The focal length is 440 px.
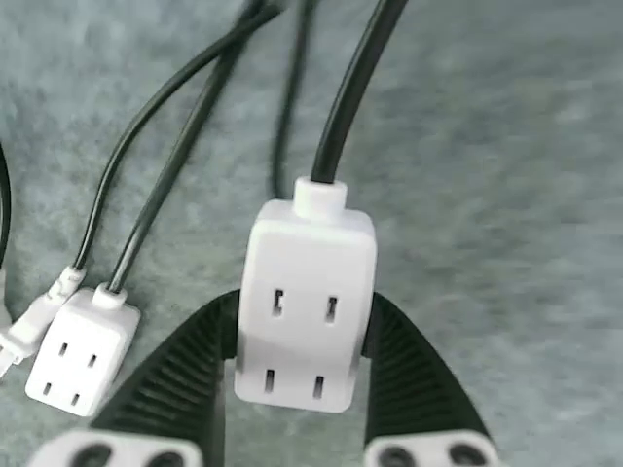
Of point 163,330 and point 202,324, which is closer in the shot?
point 202,324

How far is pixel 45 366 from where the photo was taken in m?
0.18

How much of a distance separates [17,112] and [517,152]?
0.619 feet

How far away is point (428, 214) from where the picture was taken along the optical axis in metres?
0.18

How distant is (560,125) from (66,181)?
19.0cm

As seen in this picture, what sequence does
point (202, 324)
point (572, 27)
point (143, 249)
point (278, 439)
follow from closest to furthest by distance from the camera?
point (202, 324)
point (572, 27)
point (143, 249)
point (278, 439)

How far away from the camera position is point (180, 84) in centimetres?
15.9

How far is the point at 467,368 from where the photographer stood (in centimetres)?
20.2

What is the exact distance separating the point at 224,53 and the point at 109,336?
0.12 metres

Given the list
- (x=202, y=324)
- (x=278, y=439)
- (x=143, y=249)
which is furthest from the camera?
(x=278, y=439)

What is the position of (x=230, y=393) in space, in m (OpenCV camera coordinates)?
(-0.043, 0.074, 0.205)

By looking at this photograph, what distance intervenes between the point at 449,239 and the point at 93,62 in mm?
150

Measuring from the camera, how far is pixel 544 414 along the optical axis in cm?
21.1

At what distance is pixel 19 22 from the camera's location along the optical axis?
152 mm

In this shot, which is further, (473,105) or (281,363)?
(473,105)

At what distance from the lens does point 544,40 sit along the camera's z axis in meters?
0.16

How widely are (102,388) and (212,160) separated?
4.19 inches

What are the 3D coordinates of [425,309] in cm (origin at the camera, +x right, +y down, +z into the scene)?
(4.6, 3.3, 19.2)

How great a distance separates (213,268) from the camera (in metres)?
0.18

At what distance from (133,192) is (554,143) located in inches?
6.45

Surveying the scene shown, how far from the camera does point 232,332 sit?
0.12m

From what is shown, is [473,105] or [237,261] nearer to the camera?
[473,105]

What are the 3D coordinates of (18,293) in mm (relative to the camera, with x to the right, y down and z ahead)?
(-129, 25, 188)
